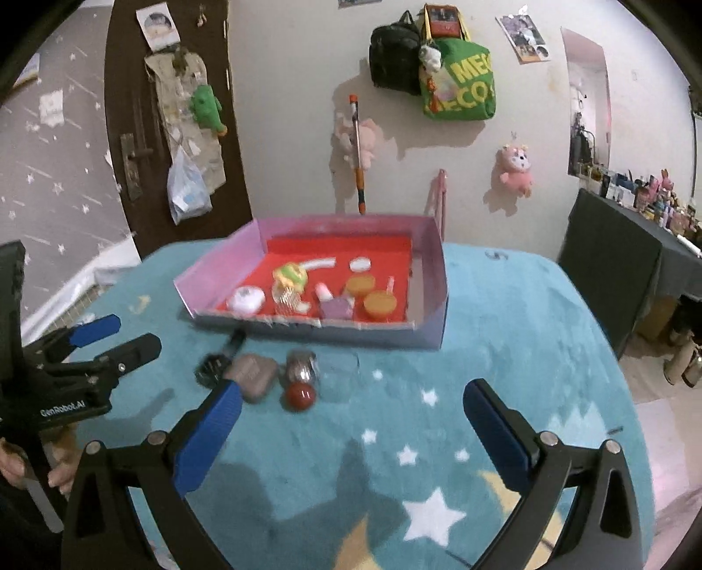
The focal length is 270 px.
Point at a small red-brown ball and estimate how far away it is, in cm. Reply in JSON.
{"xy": [301, 394], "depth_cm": 20.8}
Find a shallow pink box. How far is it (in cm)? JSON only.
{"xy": [227, 264], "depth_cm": 38.9}
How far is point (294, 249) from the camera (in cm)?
45.8
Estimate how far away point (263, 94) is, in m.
1.024
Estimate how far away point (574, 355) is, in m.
0.221
